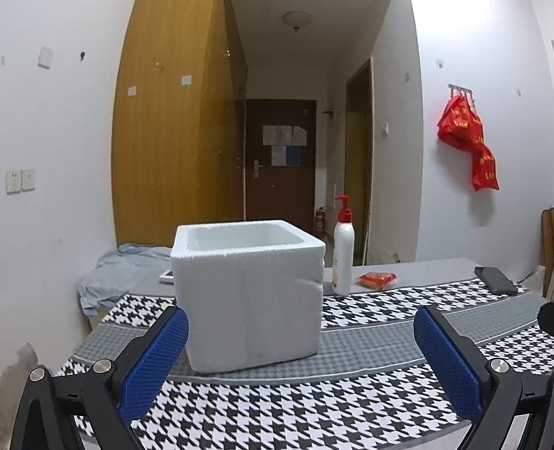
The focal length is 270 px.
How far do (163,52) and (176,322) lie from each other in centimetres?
174.9

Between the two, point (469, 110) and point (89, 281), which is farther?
point (469, 110)

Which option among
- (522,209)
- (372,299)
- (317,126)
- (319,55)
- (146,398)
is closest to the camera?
(146,398)

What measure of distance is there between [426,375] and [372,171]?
2.11m

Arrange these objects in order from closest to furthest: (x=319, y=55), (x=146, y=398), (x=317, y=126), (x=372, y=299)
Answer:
(x=146, y=398)
(x=372, y=299)
(x=319, y=55)
(x=317, y=126)

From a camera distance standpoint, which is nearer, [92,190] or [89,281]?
[89,281]

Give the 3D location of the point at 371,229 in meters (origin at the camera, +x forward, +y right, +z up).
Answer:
(2.234, 0.804, -0.041)

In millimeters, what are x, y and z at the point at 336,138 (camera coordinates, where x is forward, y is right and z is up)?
(3317, 753, 1117)

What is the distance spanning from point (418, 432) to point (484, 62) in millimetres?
2133

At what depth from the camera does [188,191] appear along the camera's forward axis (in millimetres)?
1490

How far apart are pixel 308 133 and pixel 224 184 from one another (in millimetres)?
2040

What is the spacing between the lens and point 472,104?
1298 millimetres

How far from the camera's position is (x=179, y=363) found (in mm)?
323

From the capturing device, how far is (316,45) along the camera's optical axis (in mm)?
2838

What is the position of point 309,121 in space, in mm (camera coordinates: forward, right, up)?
(3855, 470, 1543)

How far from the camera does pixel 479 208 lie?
56.47 inches

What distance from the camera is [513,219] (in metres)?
1.46

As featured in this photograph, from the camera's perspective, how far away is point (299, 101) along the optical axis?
12.435ft

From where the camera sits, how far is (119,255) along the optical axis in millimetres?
1426

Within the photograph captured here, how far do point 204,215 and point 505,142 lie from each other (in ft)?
6.96

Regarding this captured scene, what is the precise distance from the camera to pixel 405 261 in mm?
1616

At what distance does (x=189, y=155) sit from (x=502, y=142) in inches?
80.69

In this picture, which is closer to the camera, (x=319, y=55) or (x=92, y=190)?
(x=92, y=190)
